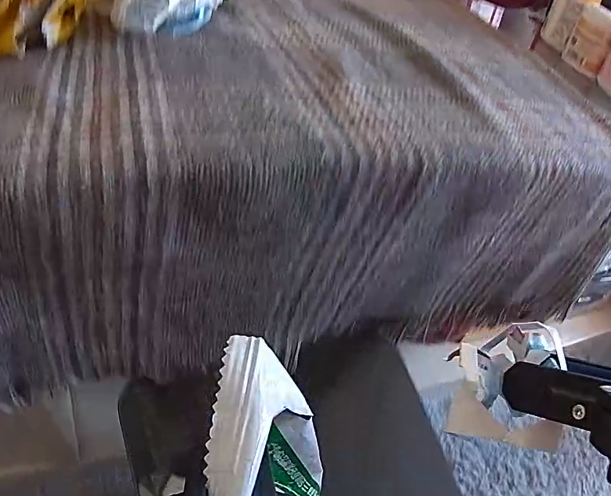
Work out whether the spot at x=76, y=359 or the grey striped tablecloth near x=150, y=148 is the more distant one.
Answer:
The spot at x=76, y=359.
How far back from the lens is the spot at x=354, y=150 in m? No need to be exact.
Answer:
Around 0.21 metres.
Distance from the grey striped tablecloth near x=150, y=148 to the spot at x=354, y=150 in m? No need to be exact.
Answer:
Around 0.08 metres.
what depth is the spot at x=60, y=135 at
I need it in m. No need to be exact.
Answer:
Around 0.17 metres.
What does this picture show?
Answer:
A close view of a table covered with a grey striped cloth, with a white and green packet in front of it and some colourful items on top at the edge of the view.
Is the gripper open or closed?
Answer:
It's hard to tell from this view
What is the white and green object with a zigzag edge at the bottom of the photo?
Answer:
A packet or wrapper
